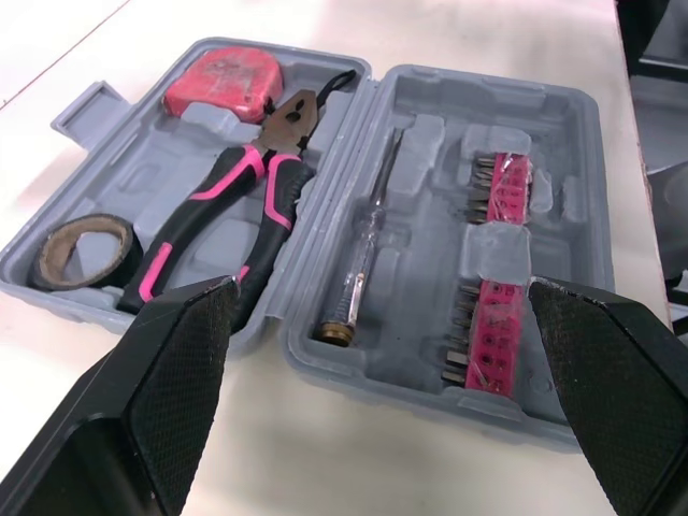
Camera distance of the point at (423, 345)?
Approximately 0.165 metres
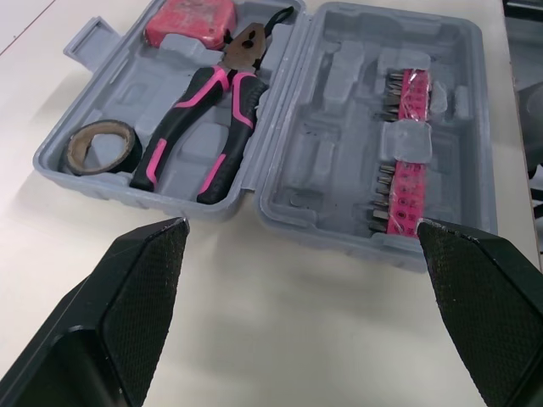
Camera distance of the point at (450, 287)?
Approximately 0.085 metres
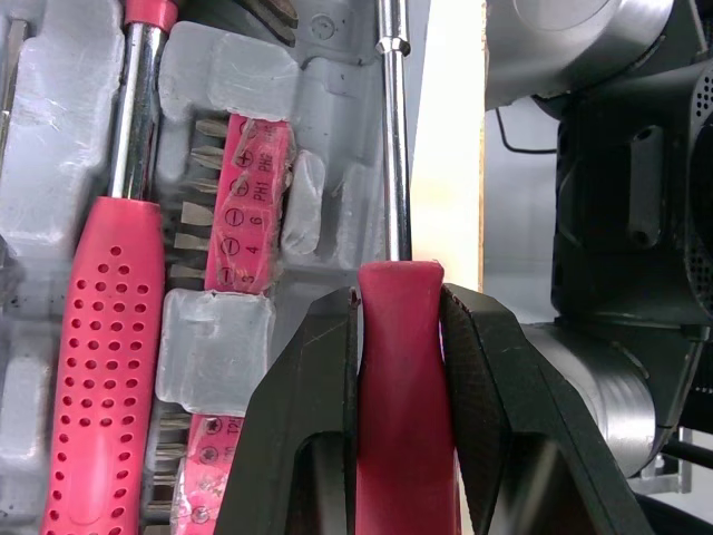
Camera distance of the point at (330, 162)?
Approximately 0.125 metres
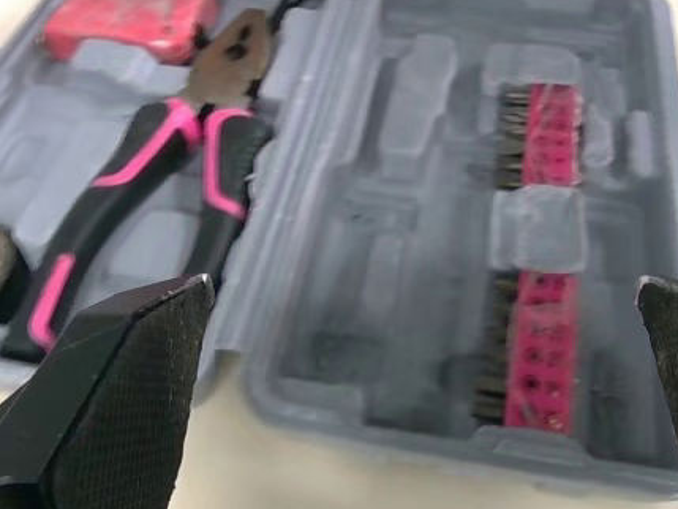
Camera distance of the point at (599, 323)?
Approximately 0.173 metres
